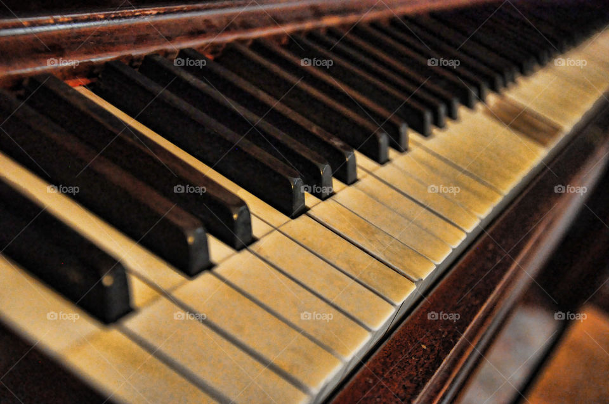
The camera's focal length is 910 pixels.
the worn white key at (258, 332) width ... 2.3 centimetres.
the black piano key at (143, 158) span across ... 1.1 centimetres.
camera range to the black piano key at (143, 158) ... 27.4 centimetres.
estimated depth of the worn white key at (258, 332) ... 23.5 centimetres.
